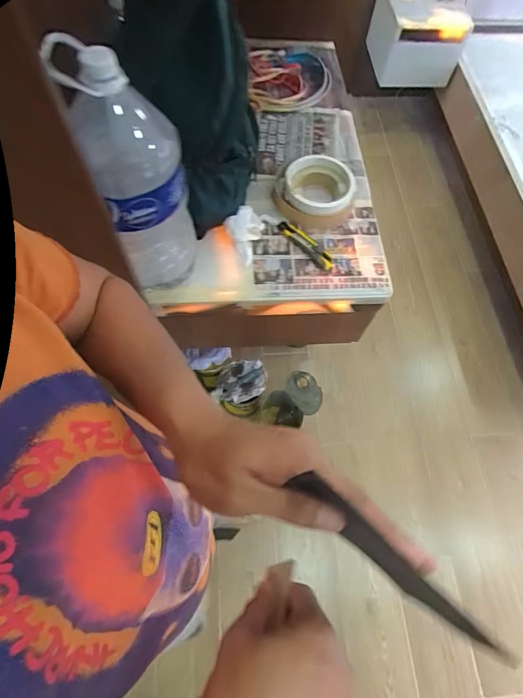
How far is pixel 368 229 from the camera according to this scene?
2.986ft

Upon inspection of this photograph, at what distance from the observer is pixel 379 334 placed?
173.2 centimetres

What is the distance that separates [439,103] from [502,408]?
1662mm

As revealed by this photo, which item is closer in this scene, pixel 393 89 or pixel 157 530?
pixel 157 530

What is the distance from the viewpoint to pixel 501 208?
5.762ft

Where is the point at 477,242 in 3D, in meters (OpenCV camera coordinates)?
(1.059, -0.524, 1.897)

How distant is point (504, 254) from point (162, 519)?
1.98m

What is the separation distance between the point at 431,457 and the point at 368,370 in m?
0.43

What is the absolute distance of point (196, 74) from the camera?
813 mm

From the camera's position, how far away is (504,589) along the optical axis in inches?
54.88

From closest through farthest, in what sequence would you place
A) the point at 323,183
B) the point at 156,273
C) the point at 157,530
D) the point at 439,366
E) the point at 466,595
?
the point at 157,530, the point at 156,273, the point at 323,183, the point at 466,595, the point at 439,366

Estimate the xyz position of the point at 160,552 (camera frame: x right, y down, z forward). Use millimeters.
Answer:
(-91, 183, 348)

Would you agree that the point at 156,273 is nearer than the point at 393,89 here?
Yes

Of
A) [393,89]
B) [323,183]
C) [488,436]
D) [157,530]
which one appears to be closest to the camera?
[157,530]

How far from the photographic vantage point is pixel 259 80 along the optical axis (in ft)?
3.55

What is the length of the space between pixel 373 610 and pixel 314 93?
64.78 inches

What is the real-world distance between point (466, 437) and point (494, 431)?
109 mm

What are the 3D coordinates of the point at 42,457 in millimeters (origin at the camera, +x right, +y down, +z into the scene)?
(-142, 70, 250)

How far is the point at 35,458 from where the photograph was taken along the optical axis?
0.25 meters

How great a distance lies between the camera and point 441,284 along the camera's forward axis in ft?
6.70

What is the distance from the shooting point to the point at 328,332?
38.89 inches

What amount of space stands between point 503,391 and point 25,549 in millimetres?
1918

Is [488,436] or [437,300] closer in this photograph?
[488,436]
